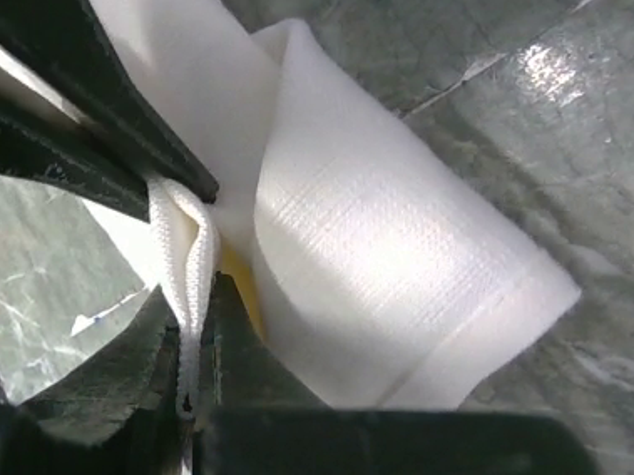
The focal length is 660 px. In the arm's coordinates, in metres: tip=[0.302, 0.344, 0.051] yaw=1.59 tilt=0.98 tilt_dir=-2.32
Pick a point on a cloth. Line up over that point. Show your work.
Cloth: pixel (400, 286)
Spot straight below the gripper: (298, 254)
Gap right in the picture: about 0.048 m
Gap up in the picture: about 0.013 m (measured in the arm's xy plane; from this camera angle, the point appears below the landing spot)
Picture right, in the arm's axes = (cos(yaw), sin(yaw)) = (cos(1.59), sin(1.59)) = (-0.019, 1.000)
Picture up, in the arm's axes = (-sin(yaw), cos(yaw)) = (-1.000, -0.019)
Move = gap right * picture right + gap up * picture up = 0.048 * (-0.019, 1.000) + 0.013 * (-1.000, -0.019) = (-0.014, 0.048) m
Target = tip + move = (0.302, 0.344) + (-0.014, 0.048) = (0.288, 0.392) m
Length of the move = sqrt((-0.014)^2 + 0.048^2) = 0.050 m
Lined up before moving (within 0.02 m)? 0.050 >= 0.02, so no
